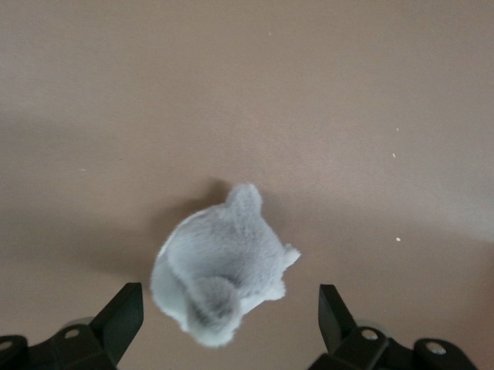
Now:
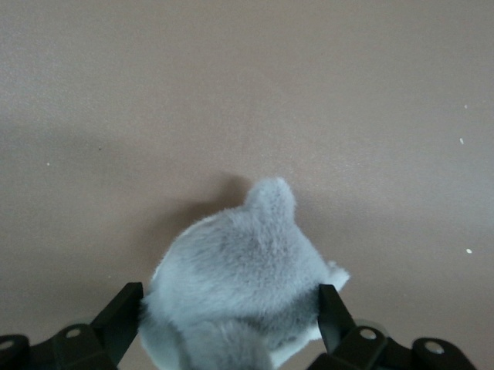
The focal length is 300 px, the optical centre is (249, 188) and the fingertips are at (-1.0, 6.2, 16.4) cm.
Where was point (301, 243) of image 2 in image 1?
[264, 230]
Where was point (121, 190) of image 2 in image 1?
[134, 189]
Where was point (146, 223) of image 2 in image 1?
[153, 214]
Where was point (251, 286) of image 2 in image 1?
[230, 256]
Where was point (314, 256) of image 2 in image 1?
[274, 238]
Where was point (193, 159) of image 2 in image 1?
[188, 167]
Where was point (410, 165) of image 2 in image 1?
[353, 173]
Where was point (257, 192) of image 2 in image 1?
[235, 194]
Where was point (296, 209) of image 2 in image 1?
[263, 206]
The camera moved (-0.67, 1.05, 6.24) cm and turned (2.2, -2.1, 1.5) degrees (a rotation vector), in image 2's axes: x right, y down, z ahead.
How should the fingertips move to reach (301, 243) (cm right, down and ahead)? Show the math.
Same point in image 1: (264, 230)
Lens distortion: small
Corrected for the turn = (264, 230) rotated by (-2.2, 2.1, -1.5) degrees = (276, 241)
Disparity in x = 276 - 301 = -25 px
Pixels from centre = 276 - 249 = 27 px
Depth = (focal length · move right - pixels from centre · move ahead) / disparity = (300 · (-0.67) - 27 · 6.24) / (-25) = (-201 - 168.48) / (-25) = -369.48 / (-25) = 14.8 cm
Right of the camera = (x - centre x) · depth / focal length = (301 - 249) · 14.8 / 300 = 2.6 cm
Down from the camera = (y - centre y) · depth / focal length = (243 - 188) · 14.8 / 300 = 2.7 cm
Offset = (right, down, depth) - fingertips = (2.6, 2.7, 14.8) - (-1.0, 6.2, 16.4) = (3.6, -3.5, -1.6) cm
Is that point where the fingertips would close? no
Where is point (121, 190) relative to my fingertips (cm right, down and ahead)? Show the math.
Same point in image 1: (134, 189)
Lens distortion: small
Corrected for the turn = (134, 189) rotated by (-2.2, 2.1, -1.5) degrees = (147, 203)
Disparity in x = 147 - 121 = 26 px
Pixels from centre = 147 - 249 = -102 px
Depth = (focal length · move right - pixels from centre · move ahead) / disparity = (300 · (-0.67) - (-102) · 6.24) / 26 = (-201 - (-636.48)) / 26 = 435.48 / 26 = 16.7 cm
Right of the camera = (x - centre x) · depth / focal length = (121 - 249) · 16.7 / 300 = -7.1 cm
Down from the camera = (y - centre y) · depth / focal length = (190 - 188) · 16.7 / 300 = 0.1 cm
Offset = (right, down, depth) - fingertips = (-7.1, 0.1, 16.7) - (-1.0, 6.2, 16.4) = (-6.1, -6.1, 0.3) cm
Is that point where the fingertips would close? no
